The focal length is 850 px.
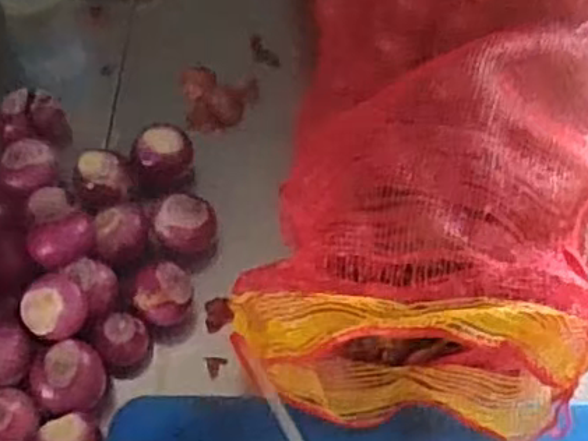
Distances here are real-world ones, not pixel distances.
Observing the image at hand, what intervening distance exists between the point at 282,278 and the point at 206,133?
8.23 inches

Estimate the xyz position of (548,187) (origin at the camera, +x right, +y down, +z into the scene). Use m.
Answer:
(0.170, -0.022, 0.571)

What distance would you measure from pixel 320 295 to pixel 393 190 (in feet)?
0.279

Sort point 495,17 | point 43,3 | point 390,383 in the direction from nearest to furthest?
point 390,383
point 495,17
point 43,3

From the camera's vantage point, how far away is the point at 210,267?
67.5 cm

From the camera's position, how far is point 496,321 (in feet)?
1.607

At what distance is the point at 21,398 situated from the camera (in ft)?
1.932

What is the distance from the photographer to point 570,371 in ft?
1.654

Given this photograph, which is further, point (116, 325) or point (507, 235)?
point (116, 325)

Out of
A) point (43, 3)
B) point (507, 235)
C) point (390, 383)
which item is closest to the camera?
point (507, 235)

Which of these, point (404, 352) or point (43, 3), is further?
point (43, 3)

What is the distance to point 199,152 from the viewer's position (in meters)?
0.741

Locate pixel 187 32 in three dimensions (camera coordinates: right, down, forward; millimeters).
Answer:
(-118, -208, 956)

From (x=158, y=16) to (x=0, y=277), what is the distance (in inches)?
16.25

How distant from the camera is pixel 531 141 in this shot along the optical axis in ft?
1.923

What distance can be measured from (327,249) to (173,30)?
19.14 inches

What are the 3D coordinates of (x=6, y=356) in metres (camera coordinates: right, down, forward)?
(-0.201, 0.096, 0.599)

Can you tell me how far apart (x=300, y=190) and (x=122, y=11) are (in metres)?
0.356

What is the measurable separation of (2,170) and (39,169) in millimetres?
29

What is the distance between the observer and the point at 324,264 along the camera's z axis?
0.553 m

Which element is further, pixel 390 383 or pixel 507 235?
pixel 390 383

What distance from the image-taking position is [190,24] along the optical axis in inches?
37.72

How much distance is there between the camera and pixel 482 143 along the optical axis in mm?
558
